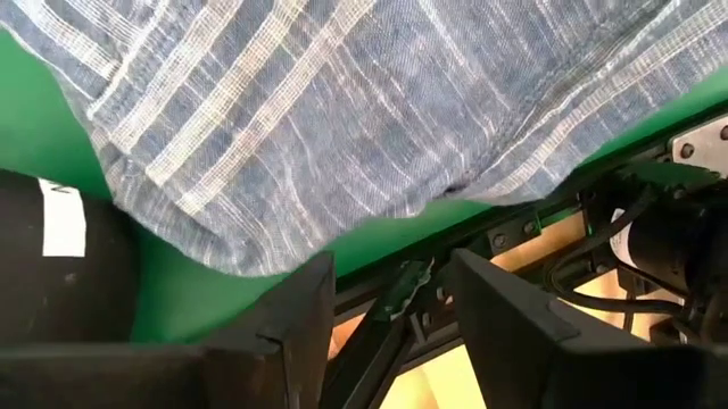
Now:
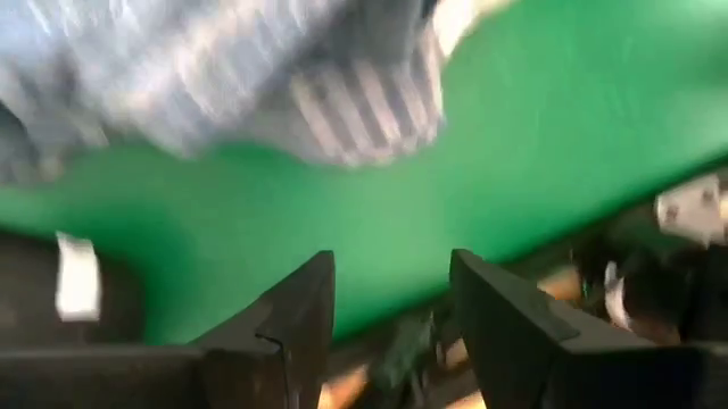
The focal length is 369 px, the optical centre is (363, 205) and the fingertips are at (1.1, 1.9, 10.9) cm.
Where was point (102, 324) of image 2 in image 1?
[88, 260]
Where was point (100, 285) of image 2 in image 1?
[86, 222]
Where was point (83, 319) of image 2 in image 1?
[68, 255]
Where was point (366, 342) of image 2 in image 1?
[370, 283]
